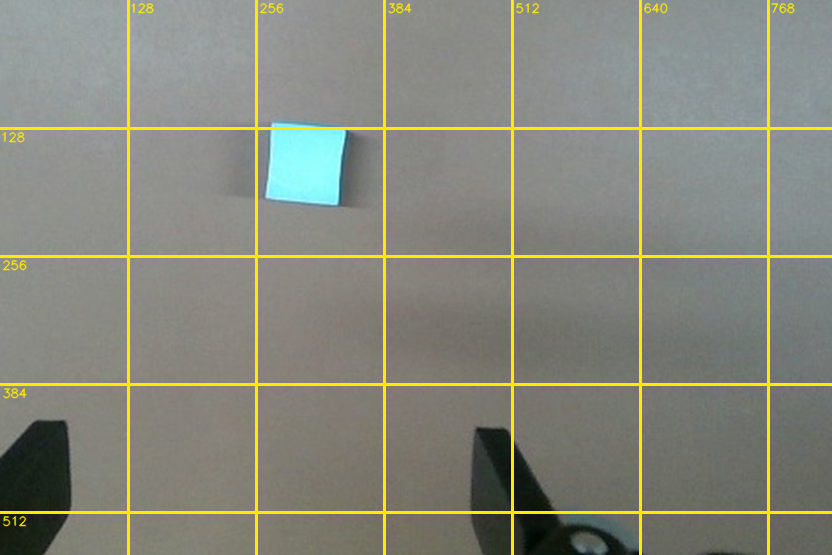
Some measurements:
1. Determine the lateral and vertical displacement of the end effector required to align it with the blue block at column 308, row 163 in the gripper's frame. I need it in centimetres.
Right by 0.4 centimeters; up by 6.3 centimeters.
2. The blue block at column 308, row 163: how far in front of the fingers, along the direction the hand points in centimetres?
39.2 centimeters.
